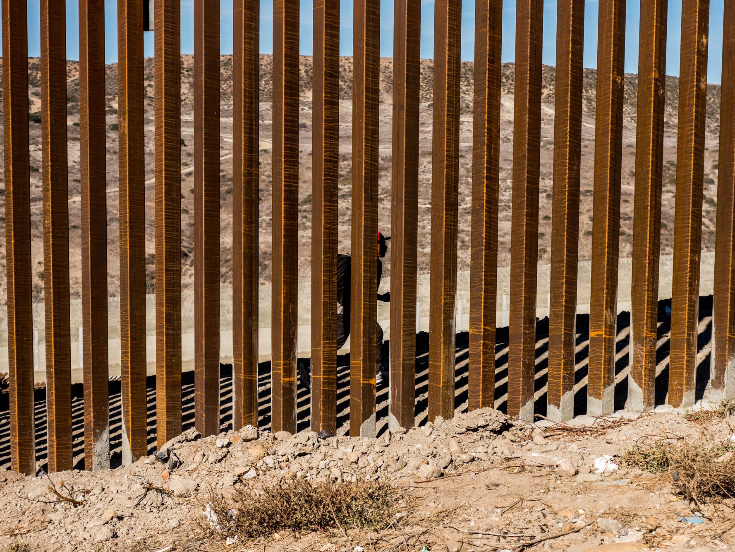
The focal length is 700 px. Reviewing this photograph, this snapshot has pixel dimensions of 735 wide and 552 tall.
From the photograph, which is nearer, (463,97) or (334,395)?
(334,395)

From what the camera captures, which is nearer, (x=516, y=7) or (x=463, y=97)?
(x=516, y=7)

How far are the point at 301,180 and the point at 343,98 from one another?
20.4 m

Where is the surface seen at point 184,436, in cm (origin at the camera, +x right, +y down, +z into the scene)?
(-102, 90, 392)

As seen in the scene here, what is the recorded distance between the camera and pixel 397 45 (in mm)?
3922

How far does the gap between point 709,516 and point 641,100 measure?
2559 millimetres

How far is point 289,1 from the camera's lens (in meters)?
3.72

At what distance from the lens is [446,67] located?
3925 mm

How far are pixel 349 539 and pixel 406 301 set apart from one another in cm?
145

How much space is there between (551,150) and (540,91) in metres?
30.8

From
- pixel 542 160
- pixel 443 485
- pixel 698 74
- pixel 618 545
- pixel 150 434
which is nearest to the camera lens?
pixel 618 545

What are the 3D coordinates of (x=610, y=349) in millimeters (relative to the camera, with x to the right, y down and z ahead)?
(1525, 459, 4353)

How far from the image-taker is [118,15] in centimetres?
374

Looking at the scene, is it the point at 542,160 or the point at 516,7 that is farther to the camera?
the point at 542,160

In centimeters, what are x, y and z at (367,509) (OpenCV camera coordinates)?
(0, 104, 312)

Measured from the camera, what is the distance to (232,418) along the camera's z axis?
17.6ft

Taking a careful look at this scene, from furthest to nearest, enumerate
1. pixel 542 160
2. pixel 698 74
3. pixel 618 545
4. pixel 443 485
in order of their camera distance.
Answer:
pixel 542 160
pixel 698 74
pixel 443 485
pixel 618 545

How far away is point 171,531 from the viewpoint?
3.24m

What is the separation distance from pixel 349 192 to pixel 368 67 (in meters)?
22.1

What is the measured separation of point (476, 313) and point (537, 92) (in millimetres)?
1337

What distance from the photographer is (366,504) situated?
10.3 feet

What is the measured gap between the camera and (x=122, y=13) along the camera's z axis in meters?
3.70

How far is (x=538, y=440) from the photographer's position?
4035 millimetres
